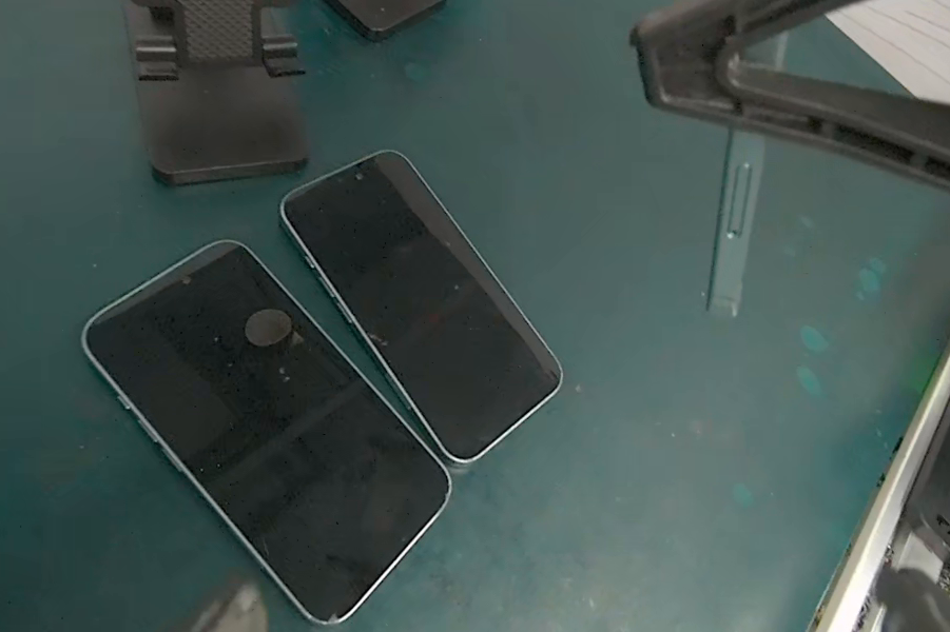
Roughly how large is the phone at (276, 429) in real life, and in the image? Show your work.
Actual size ~ 14.8 cm
Edge pixels: (148, 281), (395, 565)
Size in the image = sqrt((395 - 148)**2 + (565 - 281)**2) = 376 px
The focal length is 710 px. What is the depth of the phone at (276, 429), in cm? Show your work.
Distance from the camera = focal length * actual size / size in the image = 710 * 14.8 / 376 = 27.9 cm
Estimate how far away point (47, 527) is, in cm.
24.5
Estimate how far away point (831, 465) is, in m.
0.382
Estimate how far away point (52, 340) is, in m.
0.276
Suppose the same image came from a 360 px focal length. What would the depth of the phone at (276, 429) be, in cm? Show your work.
Distance from the camera = focal length * actual size / size in the image = 360 * 14.8 / 376 = 14.2 cm
